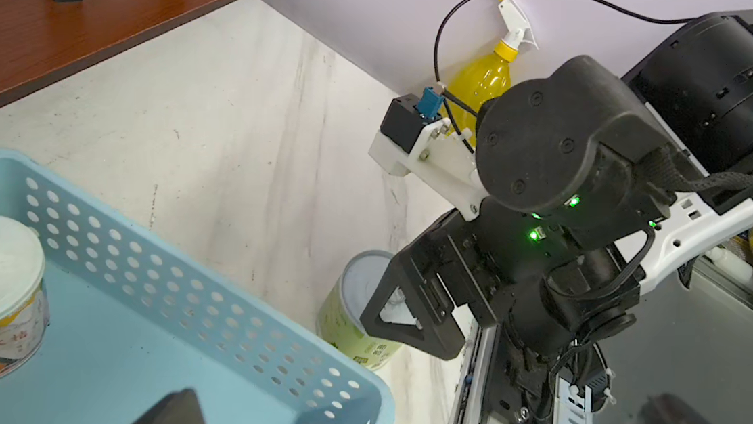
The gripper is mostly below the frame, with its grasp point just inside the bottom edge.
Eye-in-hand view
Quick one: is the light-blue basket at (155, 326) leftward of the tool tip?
Yes.
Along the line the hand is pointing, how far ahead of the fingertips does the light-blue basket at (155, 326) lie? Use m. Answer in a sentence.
To be level with the light-blue basket at (155, 326), the gripper must still advance 0.183m.
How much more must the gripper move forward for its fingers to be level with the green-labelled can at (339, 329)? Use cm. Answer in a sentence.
For the fingertips to be even with the green-labelled can at (339, 329), the arm must advance 20.3cm.
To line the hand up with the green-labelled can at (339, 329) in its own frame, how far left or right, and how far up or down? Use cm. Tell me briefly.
Go 6.8cm left and 18.4cm down.
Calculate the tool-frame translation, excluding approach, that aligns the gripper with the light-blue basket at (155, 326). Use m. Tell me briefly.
You'd move 0.197m left and 0.162m down.
